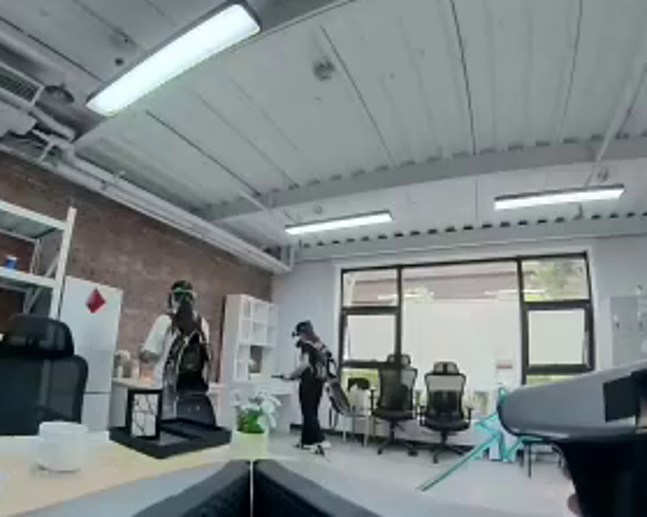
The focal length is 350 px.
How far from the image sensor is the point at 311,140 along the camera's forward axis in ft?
9.584

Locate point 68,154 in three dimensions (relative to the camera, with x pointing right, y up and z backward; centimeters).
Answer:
(-196.9, 88.6, -227.3)

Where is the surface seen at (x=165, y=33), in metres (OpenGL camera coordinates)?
(-0.870, 1.372, -1.772)

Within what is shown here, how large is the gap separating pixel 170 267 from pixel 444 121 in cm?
305.2

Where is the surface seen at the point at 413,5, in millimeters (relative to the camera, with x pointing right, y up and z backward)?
(531, 1352, -1717)

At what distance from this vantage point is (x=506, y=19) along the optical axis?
1.752m

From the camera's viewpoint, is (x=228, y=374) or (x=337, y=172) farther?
(x=228, y=374)

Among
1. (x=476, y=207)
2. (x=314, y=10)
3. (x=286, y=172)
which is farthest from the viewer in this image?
(x=476, y=207)

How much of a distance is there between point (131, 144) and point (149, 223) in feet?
3.099

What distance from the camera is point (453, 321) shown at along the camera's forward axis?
4.739m

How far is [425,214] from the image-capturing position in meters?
4.343

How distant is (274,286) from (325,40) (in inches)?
164.08

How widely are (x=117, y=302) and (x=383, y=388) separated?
11.466 ft

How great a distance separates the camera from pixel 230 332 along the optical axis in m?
4.297

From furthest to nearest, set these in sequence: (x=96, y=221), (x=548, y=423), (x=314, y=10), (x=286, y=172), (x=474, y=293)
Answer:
1. (x=474, y=293)
2. (x=286, y=172)
3. (x=96, y=221)
4. (x=314, y=10)
5. (x=548, y=423)

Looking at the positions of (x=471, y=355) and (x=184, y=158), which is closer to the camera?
(x=184, y=158)

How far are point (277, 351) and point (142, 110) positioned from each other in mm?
4021

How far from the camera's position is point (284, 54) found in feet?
6.691

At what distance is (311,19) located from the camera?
1.558 metres

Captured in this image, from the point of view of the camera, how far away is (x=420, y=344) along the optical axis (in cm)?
478.7

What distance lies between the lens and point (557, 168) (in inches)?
109.25

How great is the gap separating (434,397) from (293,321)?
235.8 cm

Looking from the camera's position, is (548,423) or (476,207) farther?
(476,207)
